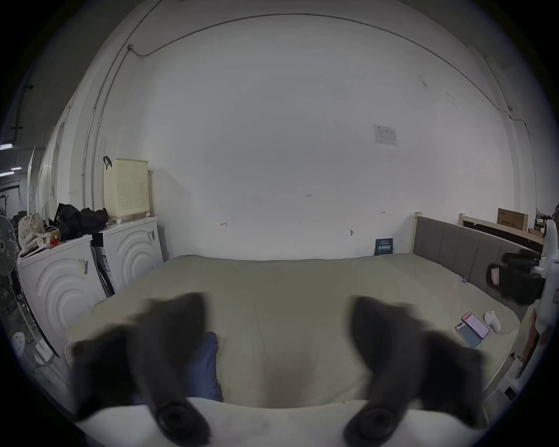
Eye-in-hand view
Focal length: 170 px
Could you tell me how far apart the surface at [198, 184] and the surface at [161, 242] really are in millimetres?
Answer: 697 mm
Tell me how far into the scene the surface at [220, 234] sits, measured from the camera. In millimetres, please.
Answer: 1252 mm
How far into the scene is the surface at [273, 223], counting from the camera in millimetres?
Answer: 1212 mm
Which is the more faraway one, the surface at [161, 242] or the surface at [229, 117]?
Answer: the surface at [161, 242]
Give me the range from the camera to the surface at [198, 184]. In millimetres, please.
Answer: 1192 mm
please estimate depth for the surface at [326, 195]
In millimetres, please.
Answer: 1159 mm
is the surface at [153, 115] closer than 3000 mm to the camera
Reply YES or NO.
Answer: YES
